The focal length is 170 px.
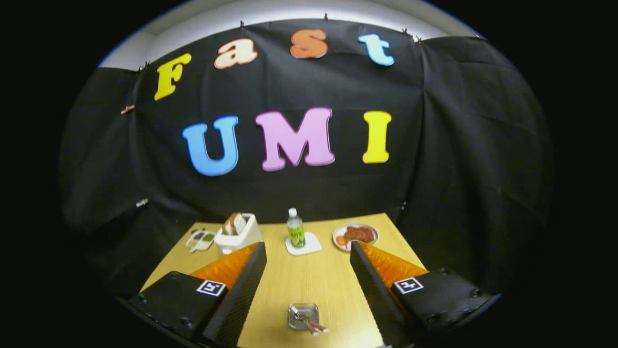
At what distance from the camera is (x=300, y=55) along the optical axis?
66.1 centimetres

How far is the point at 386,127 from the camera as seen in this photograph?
80.9 centimetres

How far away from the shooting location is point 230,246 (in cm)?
51.3

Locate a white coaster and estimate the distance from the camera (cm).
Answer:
[307,245], 68.3 cm

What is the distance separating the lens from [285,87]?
2.340 feet

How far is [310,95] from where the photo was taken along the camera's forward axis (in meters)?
0.736

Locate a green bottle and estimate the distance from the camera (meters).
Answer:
(295, 229), 0.623 meters

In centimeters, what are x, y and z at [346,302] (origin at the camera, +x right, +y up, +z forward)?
(11.5, -45.2, 37.6)

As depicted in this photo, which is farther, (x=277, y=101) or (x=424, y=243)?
(x=424, y=243)

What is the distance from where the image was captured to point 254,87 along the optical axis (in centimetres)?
70.2

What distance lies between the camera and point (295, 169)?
844 millimetres

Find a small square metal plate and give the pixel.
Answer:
(303, 316)

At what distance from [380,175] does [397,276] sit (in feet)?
2.895

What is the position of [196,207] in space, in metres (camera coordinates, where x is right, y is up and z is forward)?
(-0.684, -0.228, 0.874)

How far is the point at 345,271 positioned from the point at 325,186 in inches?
19.60

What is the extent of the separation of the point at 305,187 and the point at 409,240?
2.877 feet

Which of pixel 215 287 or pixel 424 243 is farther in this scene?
pixel 424 243

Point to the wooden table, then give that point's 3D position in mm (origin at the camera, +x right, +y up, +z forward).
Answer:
(316, 279), at (26, -421, 497)

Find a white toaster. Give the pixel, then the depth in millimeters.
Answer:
(247, 236), 581 millimeters

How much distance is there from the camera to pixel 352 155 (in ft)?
2.772

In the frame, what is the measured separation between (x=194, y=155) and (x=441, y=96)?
4.560 feet
